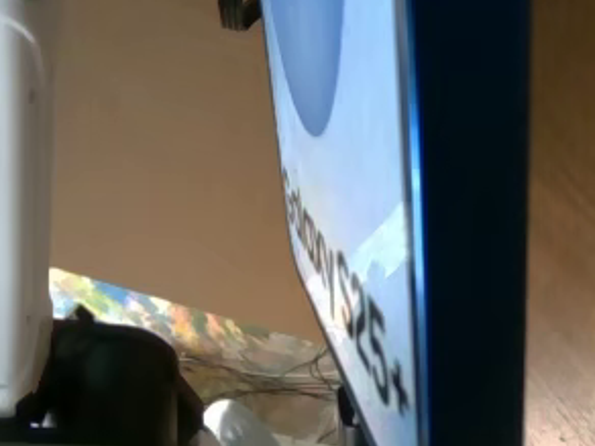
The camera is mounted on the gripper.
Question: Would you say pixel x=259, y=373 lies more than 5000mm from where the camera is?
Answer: nope

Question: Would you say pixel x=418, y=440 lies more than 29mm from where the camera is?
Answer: yep

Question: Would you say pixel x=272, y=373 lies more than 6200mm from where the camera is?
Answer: nope

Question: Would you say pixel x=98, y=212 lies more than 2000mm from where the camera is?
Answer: nope

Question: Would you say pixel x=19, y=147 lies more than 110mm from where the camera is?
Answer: yep

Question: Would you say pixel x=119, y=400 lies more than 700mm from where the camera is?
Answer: nope

